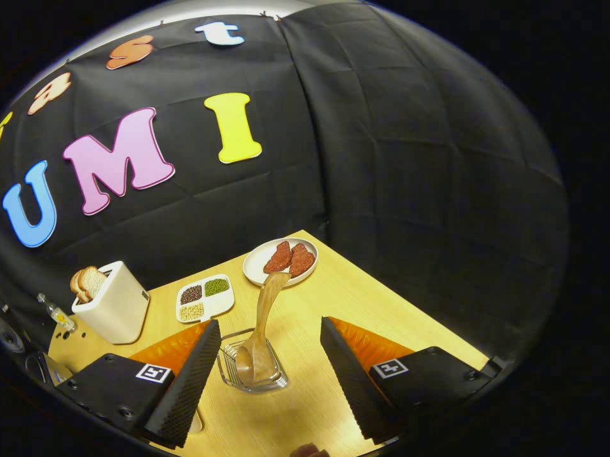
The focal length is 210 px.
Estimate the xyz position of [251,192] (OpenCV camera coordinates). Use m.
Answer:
(-0.197, -0.154, 0.731)

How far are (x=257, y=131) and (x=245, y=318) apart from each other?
0.712 m

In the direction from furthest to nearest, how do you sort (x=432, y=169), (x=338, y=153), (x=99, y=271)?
(x=338, y=153)
(x=432, y=169)
(x=99, y=271)

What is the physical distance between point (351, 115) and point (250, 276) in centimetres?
83.7

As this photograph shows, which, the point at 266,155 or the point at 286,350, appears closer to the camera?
the point at 286,350

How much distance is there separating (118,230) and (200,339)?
0.635 metres

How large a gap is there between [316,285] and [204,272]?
13.62 inches

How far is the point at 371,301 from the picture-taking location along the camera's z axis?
1.293 feet

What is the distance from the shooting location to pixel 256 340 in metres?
0.221

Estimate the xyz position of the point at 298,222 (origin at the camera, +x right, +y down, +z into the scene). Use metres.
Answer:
(-0.027, -0.031, 0.925)

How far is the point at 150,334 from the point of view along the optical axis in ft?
1.037

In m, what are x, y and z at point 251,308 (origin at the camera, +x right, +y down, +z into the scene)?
(-0.111, 0.202, 0.406)

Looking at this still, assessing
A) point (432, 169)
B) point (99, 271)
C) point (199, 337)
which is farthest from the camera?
point (432, 169)

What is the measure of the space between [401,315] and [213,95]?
91.7 centimetres

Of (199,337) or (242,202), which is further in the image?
(242,202)

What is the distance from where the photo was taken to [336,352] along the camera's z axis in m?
0.102

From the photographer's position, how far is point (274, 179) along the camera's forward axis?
786mm

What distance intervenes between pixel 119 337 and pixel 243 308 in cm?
33.8

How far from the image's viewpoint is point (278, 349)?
0.307 metres

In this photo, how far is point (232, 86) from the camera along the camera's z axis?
557mm

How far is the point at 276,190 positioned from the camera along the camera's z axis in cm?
80.4

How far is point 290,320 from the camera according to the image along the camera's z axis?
1.229 feet

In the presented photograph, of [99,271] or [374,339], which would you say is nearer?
[374,339]
